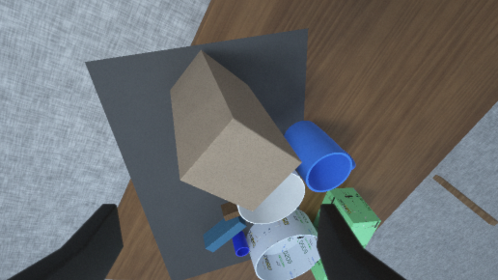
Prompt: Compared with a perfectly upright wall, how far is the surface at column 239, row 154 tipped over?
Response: about 90°

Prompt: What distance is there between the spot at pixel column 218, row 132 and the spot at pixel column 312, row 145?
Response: about 257 millimeters

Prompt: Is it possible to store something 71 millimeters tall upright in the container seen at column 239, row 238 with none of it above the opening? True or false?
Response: false

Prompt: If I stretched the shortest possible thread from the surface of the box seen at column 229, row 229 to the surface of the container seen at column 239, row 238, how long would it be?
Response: about 31 millimeters

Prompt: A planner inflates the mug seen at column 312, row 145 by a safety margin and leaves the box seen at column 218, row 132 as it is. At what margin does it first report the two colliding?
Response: about 122 millimeters

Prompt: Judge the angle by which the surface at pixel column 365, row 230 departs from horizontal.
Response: about 0°

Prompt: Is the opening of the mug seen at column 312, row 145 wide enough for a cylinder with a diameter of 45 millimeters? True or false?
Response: true

